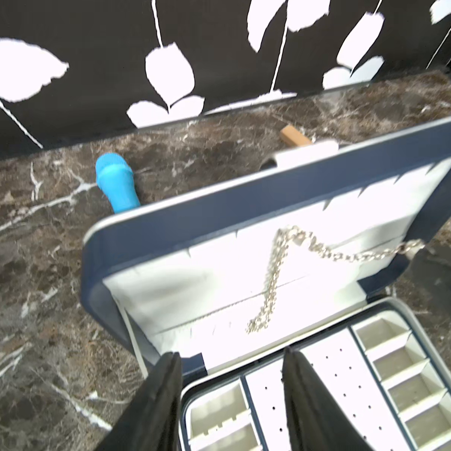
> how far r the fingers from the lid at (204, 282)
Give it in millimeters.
70 mm
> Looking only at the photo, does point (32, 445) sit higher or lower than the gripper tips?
lower
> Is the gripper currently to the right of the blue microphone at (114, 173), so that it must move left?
yes
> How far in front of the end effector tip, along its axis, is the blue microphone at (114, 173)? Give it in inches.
10.6 in
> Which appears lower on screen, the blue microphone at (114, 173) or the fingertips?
the fingertips
